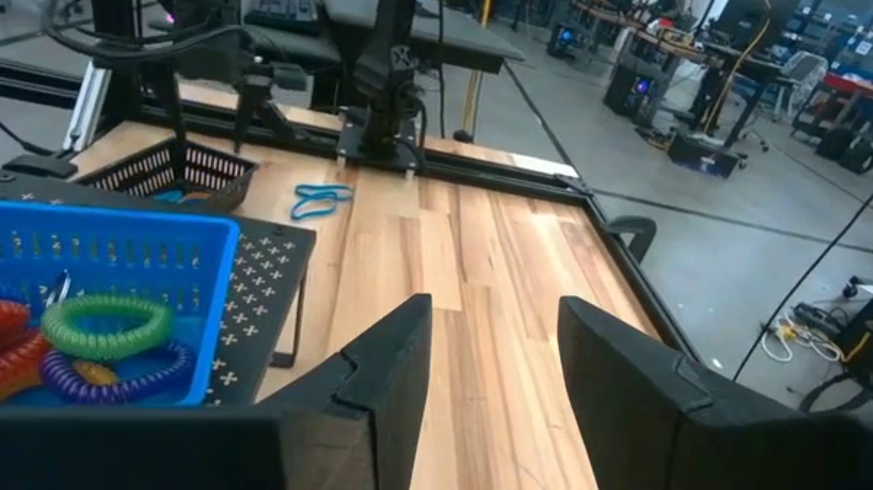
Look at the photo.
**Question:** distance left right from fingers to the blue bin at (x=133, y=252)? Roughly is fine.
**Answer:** Left by 17 centimeters

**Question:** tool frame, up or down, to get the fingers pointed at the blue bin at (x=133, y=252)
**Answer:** Down

